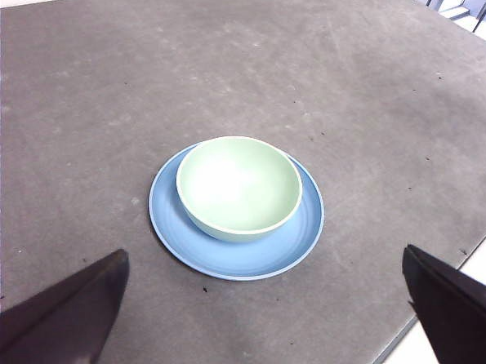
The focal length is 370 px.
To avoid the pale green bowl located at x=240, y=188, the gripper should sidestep right.
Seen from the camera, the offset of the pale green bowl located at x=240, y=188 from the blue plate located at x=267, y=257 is 1.3 inches left, 2.8 inches up and 2.2 inches forward.
